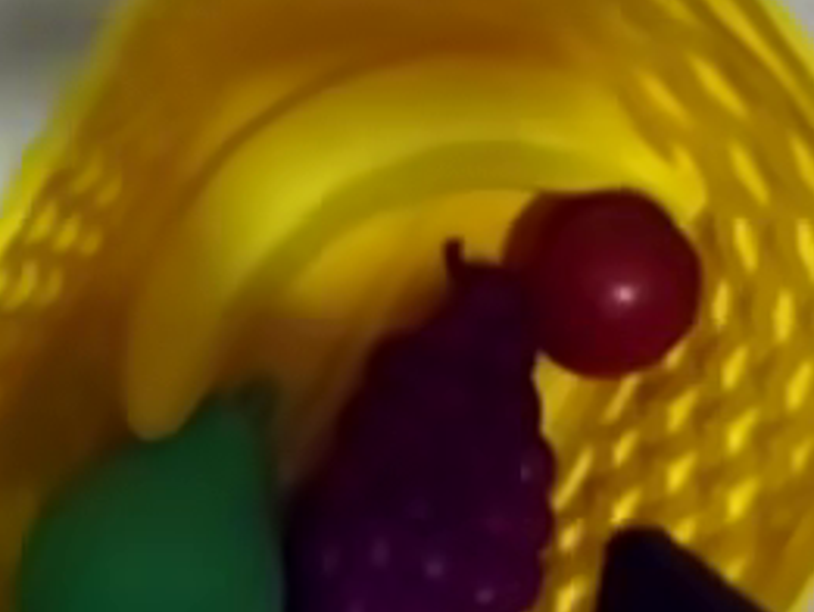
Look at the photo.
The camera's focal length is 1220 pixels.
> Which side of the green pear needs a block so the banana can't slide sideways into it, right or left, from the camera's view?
Right
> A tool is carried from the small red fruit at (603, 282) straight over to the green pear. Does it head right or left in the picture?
Left
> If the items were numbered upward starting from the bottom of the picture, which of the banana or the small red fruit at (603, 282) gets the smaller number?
The small red fruit
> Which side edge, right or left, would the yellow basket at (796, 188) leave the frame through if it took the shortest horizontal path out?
Right
